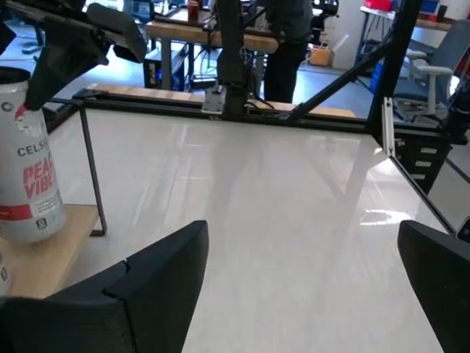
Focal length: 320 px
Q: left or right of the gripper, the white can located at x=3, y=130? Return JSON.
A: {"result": "left"}
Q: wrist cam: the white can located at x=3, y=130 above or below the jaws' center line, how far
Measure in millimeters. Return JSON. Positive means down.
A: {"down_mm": -6}
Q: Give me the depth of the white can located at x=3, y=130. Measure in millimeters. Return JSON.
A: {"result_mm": 254}
